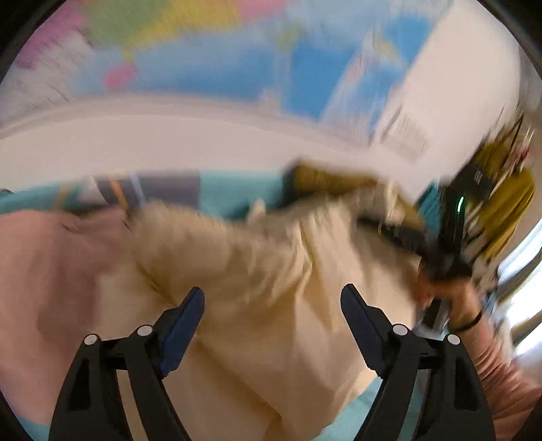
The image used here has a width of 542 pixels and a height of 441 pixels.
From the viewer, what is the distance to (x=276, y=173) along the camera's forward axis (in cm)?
33.7

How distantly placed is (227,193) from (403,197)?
40.2 cm

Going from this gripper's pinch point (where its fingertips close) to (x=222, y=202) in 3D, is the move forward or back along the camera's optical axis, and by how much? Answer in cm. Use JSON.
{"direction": "forward", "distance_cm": 16.8}

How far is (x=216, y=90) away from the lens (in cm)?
19.0

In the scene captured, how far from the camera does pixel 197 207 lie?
0.280 metres

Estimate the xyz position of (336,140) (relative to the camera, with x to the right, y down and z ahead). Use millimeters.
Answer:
(112, -161, 323)

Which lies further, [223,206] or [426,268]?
[223,206]

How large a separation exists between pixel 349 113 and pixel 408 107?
0.544 ft

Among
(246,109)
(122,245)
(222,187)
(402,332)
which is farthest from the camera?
(222,187)

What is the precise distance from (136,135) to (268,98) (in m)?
0.168

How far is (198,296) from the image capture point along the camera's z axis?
10.1 cm

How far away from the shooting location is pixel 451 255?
0.586 feet

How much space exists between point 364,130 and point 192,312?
386 millimetres

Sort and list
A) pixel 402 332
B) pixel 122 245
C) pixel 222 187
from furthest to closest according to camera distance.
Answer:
pixel 222 187 → pixel 122 245 → pixel 402 332

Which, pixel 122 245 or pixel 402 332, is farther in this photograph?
pixel 122 245

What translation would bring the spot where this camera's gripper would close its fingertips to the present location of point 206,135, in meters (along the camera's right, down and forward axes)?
(-0.081, -0.159, 0.103)

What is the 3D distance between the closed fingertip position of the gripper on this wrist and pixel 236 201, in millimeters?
205

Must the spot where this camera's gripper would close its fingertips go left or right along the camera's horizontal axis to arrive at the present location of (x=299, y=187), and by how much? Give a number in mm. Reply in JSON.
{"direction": "right", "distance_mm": 48}

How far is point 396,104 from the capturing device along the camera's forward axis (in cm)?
28.8

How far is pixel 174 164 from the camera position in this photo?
244mm

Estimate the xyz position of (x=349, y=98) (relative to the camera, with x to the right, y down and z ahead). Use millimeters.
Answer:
(119, -208, 256)

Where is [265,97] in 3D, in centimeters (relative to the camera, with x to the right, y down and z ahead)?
(-0.7, -17.0, 22.0)

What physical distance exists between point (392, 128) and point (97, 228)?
0.510m

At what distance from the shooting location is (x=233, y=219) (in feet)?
1.052

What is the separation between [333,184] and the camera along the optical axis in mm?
322

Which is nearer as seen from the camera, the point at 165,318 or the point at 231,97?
the point at 165,318

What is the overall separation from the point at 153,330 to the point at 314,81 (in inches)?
11.91
